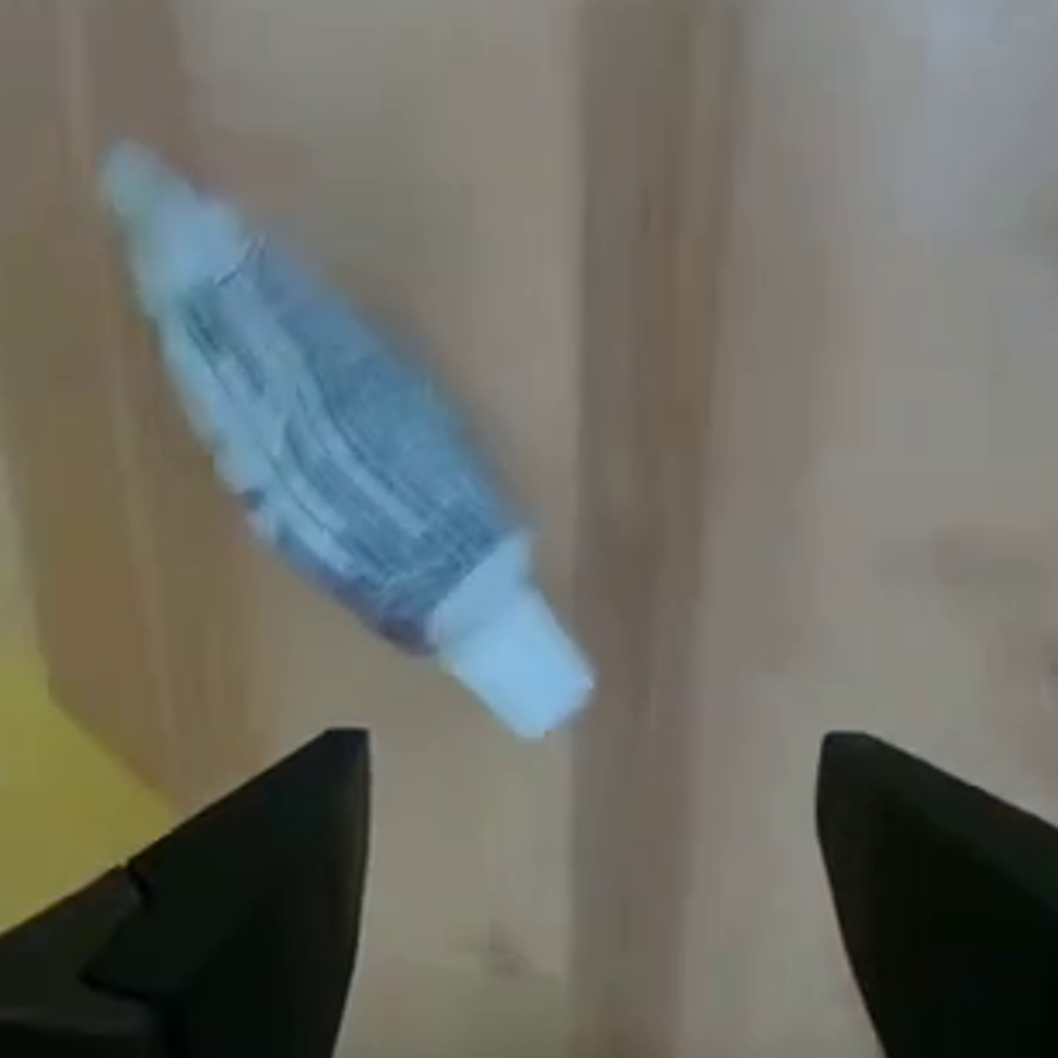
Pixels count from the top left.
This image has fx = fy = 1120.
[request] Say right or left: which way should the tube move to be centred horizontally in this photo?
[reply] right
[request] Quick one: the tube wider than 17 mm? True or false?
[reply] true
